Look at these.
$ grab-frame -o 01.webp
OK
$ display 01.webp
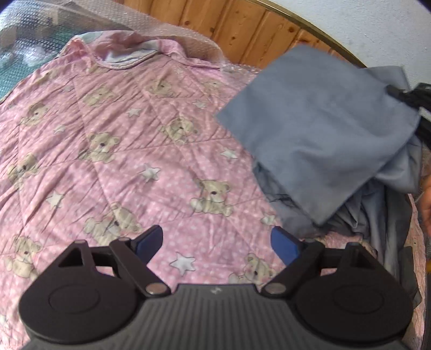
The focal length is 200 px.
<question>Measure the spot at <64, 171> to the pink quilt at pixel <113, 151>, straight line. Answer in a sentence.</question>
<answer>The real-world distance between the spot at <64, 171> and the pink quilt at pixel <113, 151> is approximately 7.6 centimetres.</answer>
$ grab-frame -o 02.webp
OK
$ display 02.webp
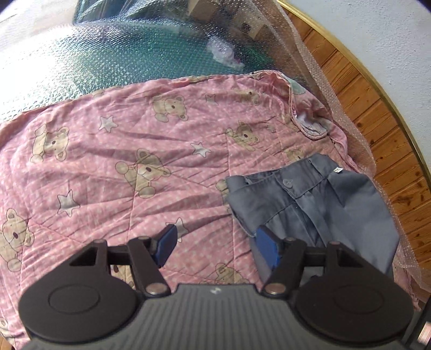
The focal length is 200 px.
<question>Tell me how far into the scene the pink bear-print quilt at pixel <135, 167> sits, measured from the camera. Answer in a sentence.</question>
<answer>The camera depth at the pink bear-print quilt at pixel <135, 167> is 21.7 centimetres.</answer>
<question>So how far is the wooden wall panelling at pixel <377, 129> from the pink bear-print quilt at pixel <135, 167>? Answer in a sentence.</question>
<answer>The wooden wall panelling at pixel <377, 129> and the pink bear-print quilt at pixel <135, 167> sit about 59.6 centimetres from each other.</answer>
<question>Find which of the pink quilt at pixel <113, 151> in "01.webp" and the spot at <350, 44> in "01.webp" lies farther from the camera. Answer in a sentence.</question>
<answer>In terms of distance to the camera, between the pink quilt at pixel <113, 151> in "01.webp" and the spot at <350, 44> in "01.webp" the larger belongs to the spot at <350, 44> in "01.webp".</answer>
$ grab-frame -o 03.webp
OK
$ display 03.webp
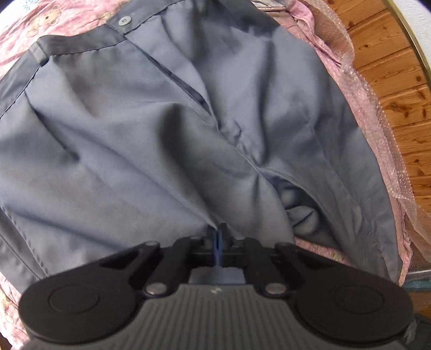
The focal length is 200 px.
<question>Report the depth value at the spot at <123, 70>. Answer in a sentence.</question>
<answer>From where the picture was taken, the spot at <123, 70> is about 16.4 centimetres away.</answer>
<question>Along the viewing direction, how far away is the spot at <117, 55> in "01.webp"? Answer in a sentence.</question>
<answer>The spot at <117, 55> in "01.webp" has a depth from the camera of 33.8 centimetres.</answer>
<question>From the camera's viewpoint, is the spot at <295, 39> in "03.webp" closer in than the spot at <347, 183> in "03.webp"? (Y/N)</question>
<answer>Y</answer>
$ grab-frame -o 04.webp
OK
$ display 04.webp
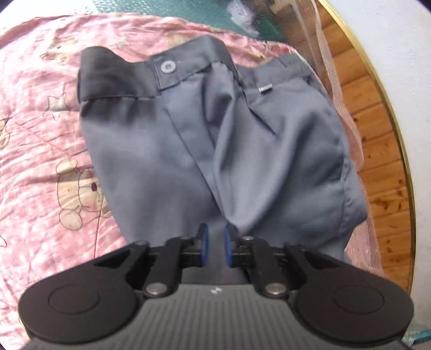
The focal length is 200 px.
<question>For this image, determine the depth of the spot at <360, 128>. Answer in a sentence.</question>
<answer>The distance from the camera to the spot at <360, 128> is 46.4 centimetres.</answer>
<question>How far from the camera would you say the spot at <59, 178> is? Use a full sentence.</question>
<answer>The distance between the camera and the spot at <59, 178> comes out to 12.0 centimetres.</answer>
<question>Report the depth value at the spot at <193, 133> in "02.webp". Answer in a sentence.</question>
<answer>From where the picture was taken, the spot at <193, 133> in "02.webp" is about 28.0 centimetres away.</answer>
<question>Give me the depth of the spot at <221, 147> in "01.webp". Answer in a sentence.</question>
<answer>From where the picture was taken, the spot at <221, 147> in "01.webp" is about 31.3 centimetres away.</answer>
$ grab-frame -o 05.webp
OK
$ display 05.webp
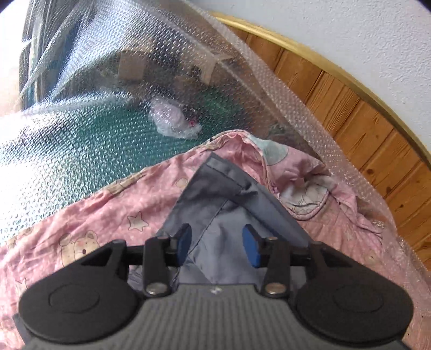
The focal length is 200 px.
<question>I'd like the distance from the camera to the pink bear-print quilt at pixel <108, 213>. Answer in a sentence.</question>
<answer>From the lens, the pink bear-print quilt at pixel <108, 213> is about 22.0 centimetres away.</answer>
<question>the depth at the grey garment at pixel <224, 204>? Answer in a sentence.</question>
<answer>The depth of the grey garment at pixel <224, 204> is 23.0 centimetres.</answer>
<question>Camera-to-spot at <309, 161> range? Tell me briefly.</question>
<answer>The camera depth at the spot at <309, 161> is 33.2 centimetres.</answer>
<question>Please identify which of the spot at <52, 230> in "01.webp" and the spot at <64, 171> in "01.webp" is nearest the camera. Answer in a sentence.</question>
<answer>For the spot at <52, 230> in "01.webp" versus the spot at <64, 171> in "01.webp", closer to the camera is the spot at <52, 230> in "01.webp".</answer>
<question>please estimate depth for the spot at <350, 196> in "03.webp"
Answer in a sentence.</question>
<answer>The range from the camera to the spot at <350, 196> in "03.webp" is 26.7 centimetres.</answer>
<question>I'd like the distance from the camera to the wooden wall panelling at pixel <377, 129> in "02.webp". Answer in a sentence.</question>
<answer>The distance from the camera to the wooden wall panelling at pixel <377, 129> in "02.webp" is 41.4 centimetres.</answer>
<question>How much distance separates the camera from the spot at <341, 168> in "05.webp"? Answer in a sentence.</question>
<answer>By my estimate, the spot at <341, 168> in "05.webp" is 31.5 centimetres from the camera.</answer>
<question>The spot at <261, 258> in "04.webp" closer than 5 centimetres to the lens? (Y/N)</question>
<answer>N</answer>
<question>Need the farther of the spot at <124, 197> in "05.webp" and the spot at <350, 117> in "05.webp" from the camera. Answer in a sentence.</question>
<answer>Of the spot at <124, 197> in "05.webp" and the spot at <350, 117> in "05.webp", the one sitting further away is the spot at <350, 117> in "05.webp".</answer>
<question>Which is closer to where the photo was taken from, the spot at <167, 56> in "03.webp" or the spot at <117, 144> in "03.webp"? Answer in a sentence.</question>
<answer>Of the spot at <167, 56> in "03.webp" and the spot at <117, 144> in "03.webp", the one in front from the camera's view is the spot at <117, 144> in "03.webp".</answer>
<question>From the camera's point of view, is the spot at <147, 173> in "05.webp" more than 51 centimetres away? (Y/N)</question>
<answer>N</answer>
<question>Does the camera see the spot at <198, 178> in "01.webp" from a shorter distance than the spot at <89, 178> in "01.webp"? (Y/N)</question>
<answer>N</answer>
